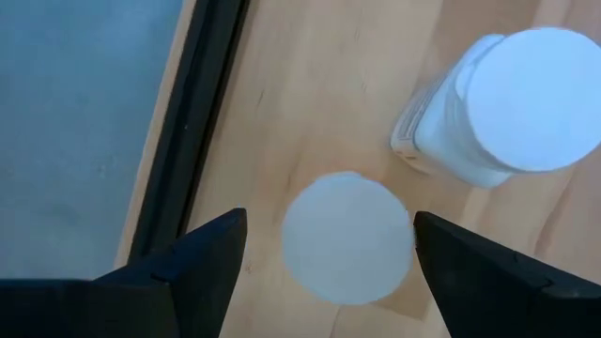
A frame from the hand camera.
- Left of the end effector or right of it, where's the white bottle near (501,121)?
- Right.
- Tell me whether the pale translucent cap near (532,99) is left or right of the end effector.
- Right.
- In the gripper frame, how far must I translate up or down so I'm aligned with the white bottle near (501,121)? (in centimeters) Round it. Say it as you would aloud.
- Four centimetres up.
